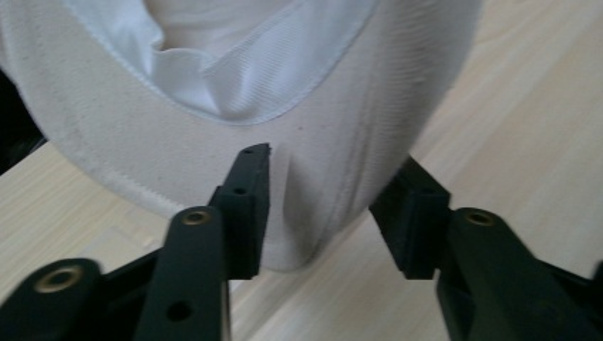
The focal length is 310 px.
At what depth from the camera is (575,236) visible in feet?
0.610

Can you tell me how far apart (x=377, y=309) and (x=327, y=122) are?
0.141 meters

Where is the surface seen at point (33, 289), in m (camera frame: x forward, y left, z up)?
(0.054, 0.047, -0.021)

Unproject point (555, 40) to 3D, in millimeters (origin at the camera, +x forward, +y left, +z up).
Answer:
(269, -222, 114)

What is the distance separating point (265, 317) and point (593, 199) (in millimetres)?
225

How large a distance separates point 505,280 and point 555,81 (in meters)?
0.271

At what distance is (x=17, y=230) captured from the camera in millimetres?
317

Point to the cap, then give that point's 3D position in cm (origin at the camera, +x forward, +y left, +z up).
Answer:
[320, 107], at (11.1, -0.7, 2.3)

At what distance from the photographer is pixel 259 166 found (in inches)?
3.77

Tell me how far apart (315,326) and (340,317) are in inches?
0.69

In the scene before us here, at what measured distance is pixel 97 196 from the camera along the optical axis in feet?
1.032

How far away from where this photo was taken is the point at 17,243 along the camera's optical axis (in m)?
0.308

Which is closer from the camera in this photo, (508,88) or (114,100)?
(114,100)

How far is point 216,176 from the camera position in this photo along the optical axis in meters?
0.175

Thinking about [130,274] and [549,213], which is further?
[549,213]

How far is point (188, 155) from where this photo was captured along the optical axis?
17.9 cm

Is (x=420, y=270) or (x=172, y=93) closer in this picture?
(x=420, y=270)

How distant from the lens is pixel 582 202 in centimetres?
19.5
